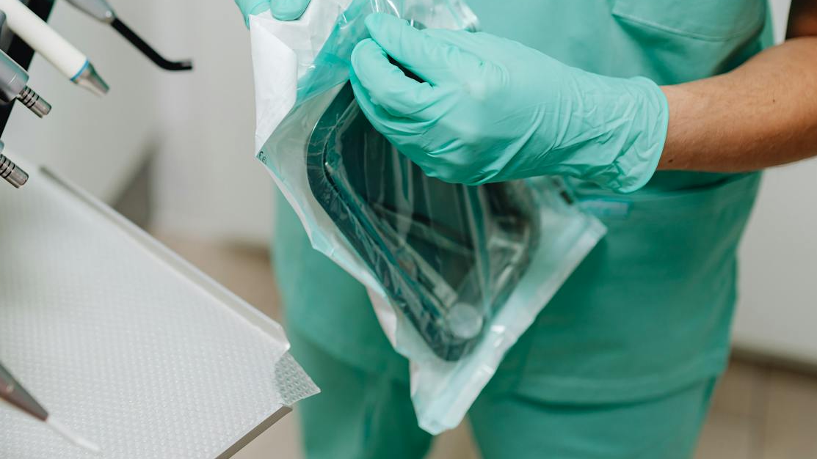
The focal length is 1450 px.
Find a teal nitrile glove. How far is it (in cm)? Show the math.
Pixel: (505, 109)
Endpoints: (350, 72), (660, 146)
Apparent size = √((660 - 350)² + (146 - 72)²) = 319 px
Physical size ≈ 17.8 cm
Depth = focal length × physical size / apparent size = 1450 × 17.8 / 319 = 80.9 cm
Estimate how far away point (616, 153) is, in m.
0.84
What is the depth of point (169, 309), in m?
0.81
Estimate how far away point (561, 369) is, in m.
1.03
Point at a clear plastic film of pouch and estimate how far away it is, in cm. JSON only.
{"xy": [389, 201], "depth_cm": 92.5}
